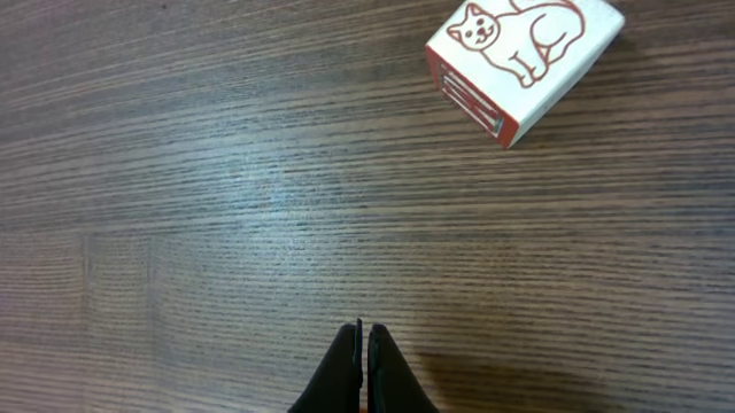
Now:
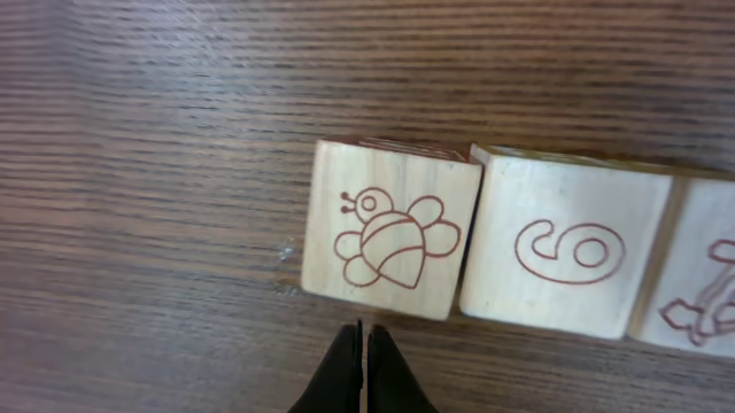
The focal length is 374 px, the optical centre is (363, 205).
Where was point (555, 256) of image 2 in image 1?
out of view
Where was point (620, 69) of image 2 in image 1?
[548, 376]
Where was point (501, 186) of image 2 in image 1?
out of view
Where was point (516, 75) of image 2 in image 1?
[469, 375]
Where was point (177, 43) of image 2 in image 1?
[228, 334]
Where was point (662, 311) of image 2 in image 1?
out of view
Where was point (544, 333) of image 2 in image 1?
out of view
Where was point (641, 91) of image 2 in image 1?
[568, 394]
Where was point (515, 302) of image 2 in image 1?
out of view
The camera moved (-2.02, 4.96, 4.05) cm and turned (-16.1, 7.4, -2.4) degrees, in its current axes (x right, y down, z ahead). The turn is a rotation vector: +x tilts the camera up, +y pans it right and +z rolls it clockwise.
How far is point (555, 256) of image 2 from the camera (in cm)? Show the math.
Same point in image 1: out of view, so can't triangulate
Depth ~ 6.5 cm
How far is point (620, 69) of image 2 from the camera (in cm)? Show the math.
Same point in image 1: (548, 376)
Lens distortion: small
With the camera's turn undone = (548, 376) rotated by (16.1, -7.4, 2.4) degrees = (475, 261)
Parallax in y = 261 - 69 = 192 px
Pixels from centre = 261 - 205 = 56 px
Depth = (focal length * move down - pixels from centre * move ahead) / parallax = (374 * 4.96 - 56 * 4.05) / 192 = (1855.04 - 226.8) / 192 = 1628.24 / 192 = 8.5 cm
